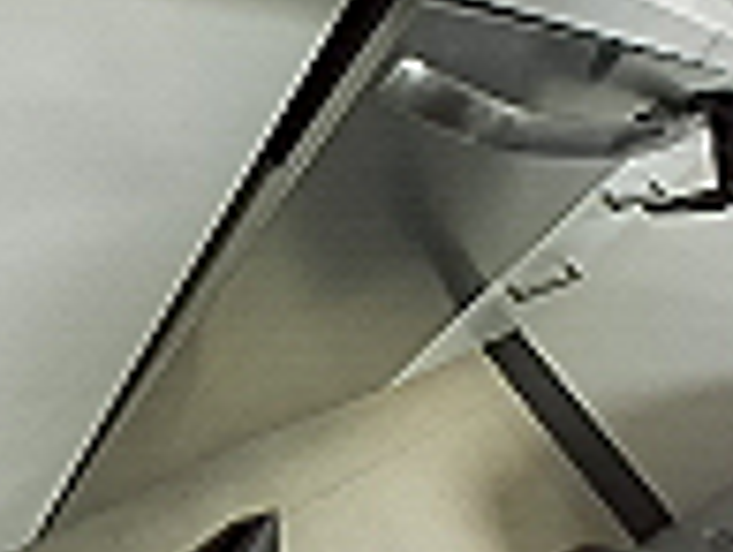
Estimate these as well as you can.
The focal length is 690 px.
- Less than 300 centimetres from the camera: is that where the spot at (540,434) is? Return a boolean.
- true
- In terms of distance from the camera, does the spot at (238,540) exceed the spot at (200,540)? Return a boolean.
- false
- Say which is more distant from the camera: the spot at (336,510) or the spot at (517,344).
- the spot at (517,344)
